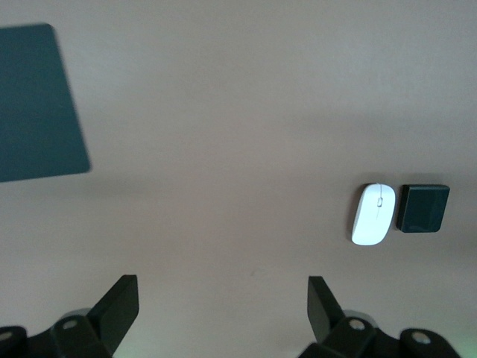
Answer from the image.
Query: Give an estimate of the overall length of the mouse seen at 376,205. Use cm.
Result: 10.8 centimeters
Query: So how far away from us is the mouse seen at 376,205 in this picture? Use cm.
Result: 46.7 centimeters
